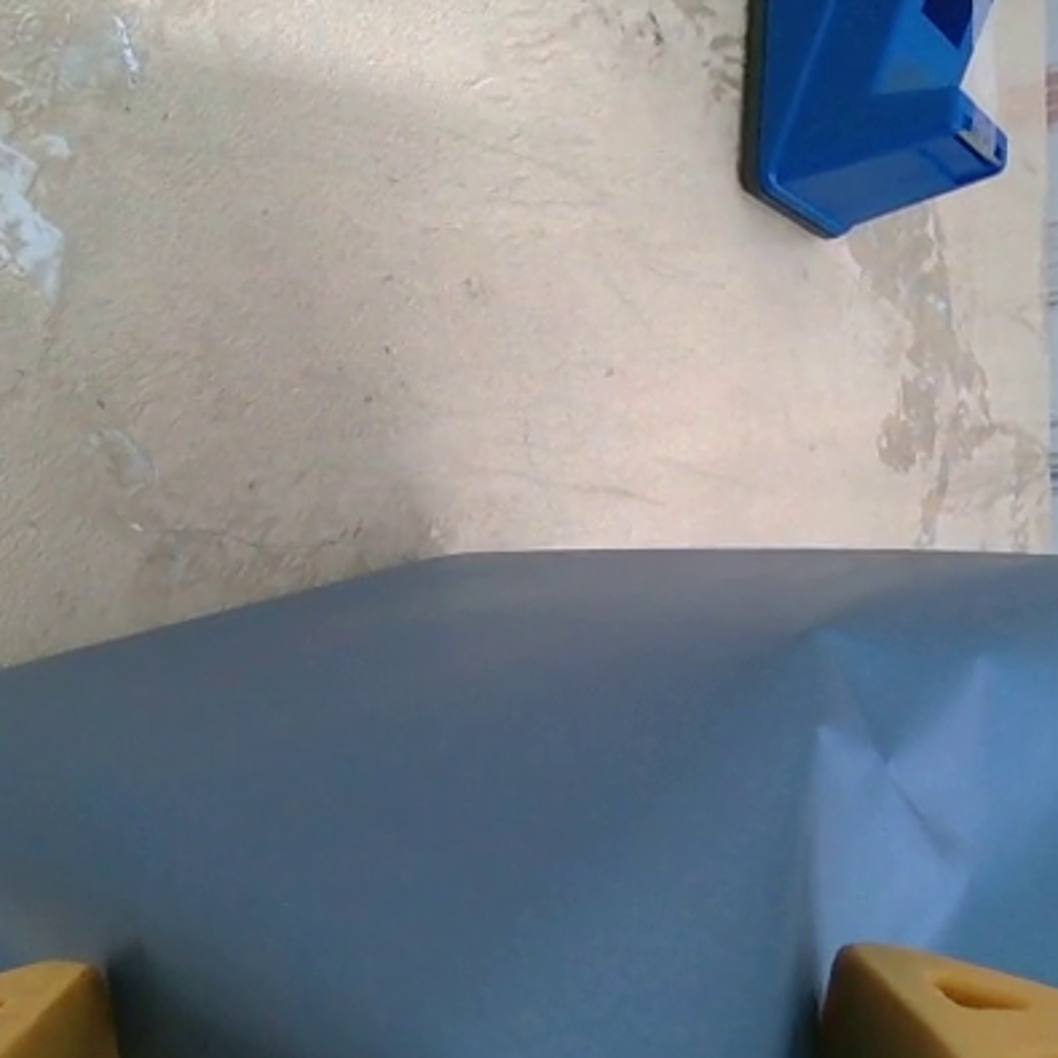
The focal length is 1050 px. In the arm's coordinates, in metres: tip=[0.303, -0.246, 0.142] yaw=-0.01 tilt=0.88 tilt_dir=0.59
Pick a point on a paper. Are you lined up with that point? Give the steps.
Paper: at (491, 812)
Spot straight below the gripper: (459, 998)
Error right in the image ≈ -0.002 m
Error up in the image ≈ 0.017 m
Image right, in the arm's axes = (cos(yaw), sin(yaw)) = (cos(-0.01), sin(-0.01)) = (1.000, -0.010)
Image up, in the arm's axes = (-sin(yaw), cos(yaw)) = (0.010, 1.000)
Move = error right × image right + error up × image up = -0.002 × (1.000, -0.010) + 0.017 × (0.010, 1.000) = (-0.002, 0.017) m
Target = tip + move = (0.303, -0.246) + (-0.002, 0.017) = (0.301, -0.229) m
Distance to move = √((-0.002)² + 0.017²) = 0.017 m
Lined up (within 0.02 m)? 0.017 < 0.02, so yes
